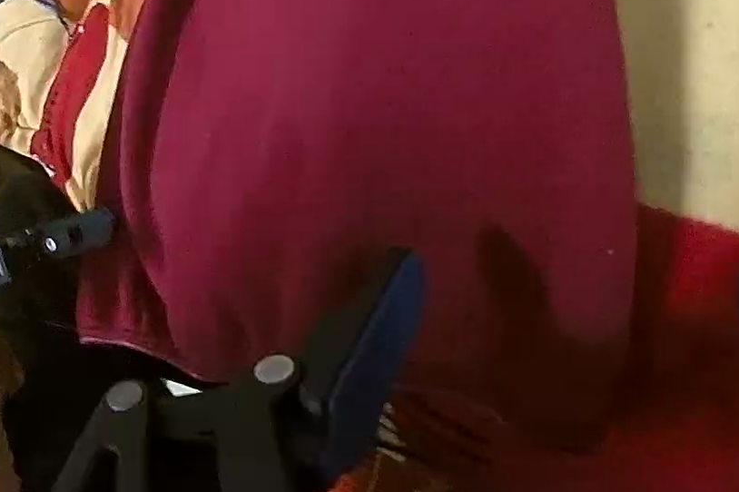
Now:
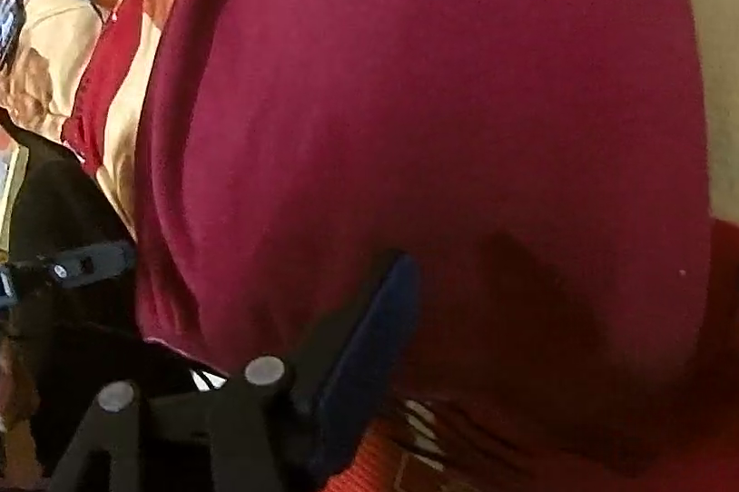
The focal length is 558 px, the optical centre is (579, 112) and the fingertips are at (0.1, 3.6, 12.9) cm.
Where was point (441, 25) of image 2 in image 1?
[388, 29]
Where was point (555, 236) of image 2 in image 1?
[496, 225]
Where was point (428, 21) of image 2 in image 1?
[376, 29]
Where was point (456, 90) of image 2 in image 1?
[401, 89]
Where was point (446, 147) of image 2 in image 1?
[393, 144]
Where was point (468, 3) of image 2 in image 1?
[413, 7]
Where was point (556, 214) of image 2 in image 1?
[496, 204]
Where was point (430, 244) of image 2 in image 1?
[381, 236]
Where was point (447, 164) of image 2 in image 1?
[394, 160]
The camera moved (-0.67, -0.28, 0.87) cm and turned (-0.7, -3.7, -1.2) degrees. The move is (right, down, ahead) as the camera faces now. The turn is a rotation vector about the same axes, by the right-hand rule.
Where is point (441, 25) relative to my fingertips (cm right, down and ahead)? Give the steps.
In image 1: (388, 29)
Lens distortion: too large to triangulate
Depth ≈ 14.6 cm
Right of the camera = (x - centre x) · depth / focal length = (441 - 579) · 14.6 / 558 = -3.6 cm
Down from the camera = (y - centre y) · depth / focal length = (25 - 112) · 14.6 / 558 = -2.3 cm
Offset = (right, down, depth) - fingertips = (-3.6, -2.3, 14.6) - (0.1, 3.6, 12.9) = (-3.7, -5.9, 1.7) cm
Between the fingers? no
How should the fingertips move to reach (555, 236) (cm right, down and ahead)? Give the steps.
In image 1: (496, 225)
Lens distortion: small
With the camera's turn undone = (496, 225) rotated by (0.7, 3.7, 1.2) degrees = (530, 216)
Disparity in x = 530 - 555 = -25 px
Pixels from centre = 530 - 579 = -49 px
Depth = (focal length · move right - pixels from centre · move ahead) / disparity = (558 · (-0.67) - (-49) · 0.87) / (-25) = (-373.86 - (-42.63)) / (-25) = -331.23 / (-25) = 13.2 cm
Right of the camera = (x - centre x) · depth / focal length = (555 - 579) · 13.2 / 558 = -0.6 cm
Down from the camera = (y - centre y) · depth / focal length = (236 - 112) · 13.2 / 558 = 2.9 cm
Offset = (right, down, depth) - fingertips = (-0.6, 2.9, 13.2) - (0.1, 3.6, 12.9) = (-0.7, -0.7, 0.3) cm
Between the fingers? yes
